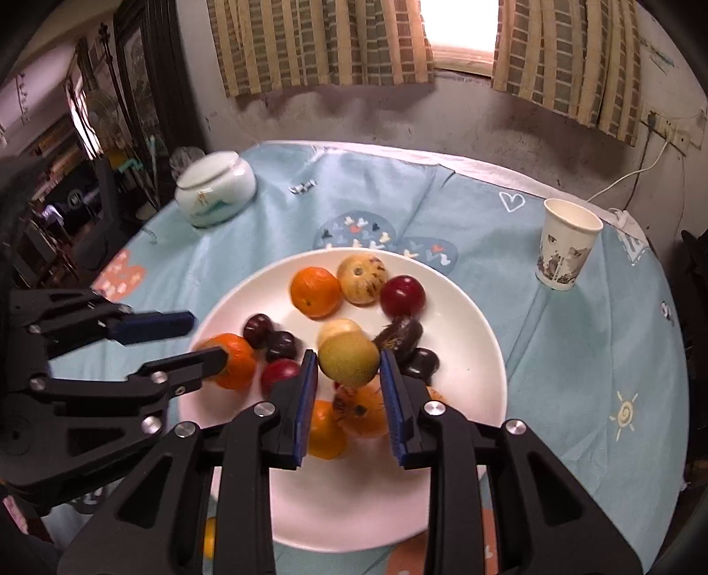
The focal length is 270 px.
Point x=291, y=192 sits 0.399 meters from the camera.
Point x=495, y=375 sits 0.169 meters from the camera.
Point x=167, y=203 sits 1.364 meters from the camera.
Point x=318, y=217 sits 0.348 meters from the camera.
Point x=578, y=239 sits 0.187 meters from the camera.
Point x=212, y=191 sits 0.335 meters from the camera.
